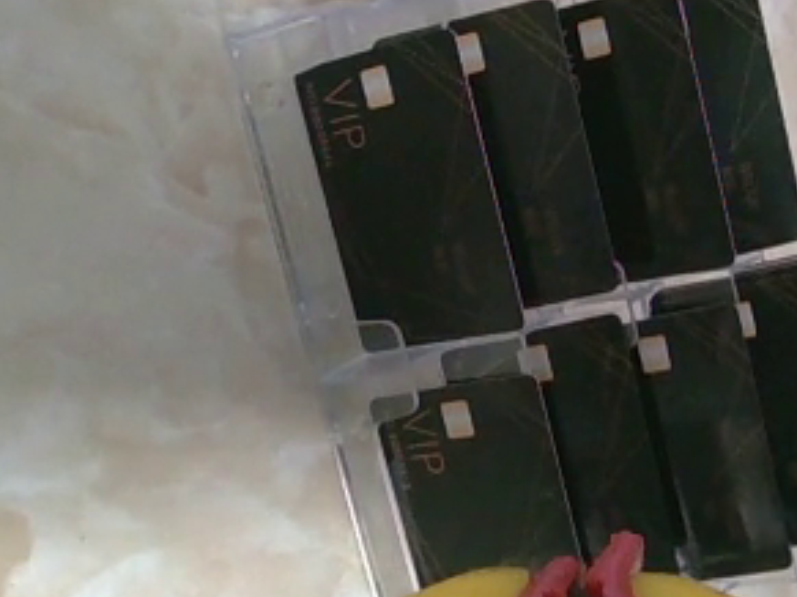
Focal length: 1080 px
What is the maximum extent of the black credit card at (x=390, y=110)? about 8.4 cm
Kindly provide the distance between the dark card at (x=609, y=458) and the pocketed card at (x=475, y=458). about 3.9 cm
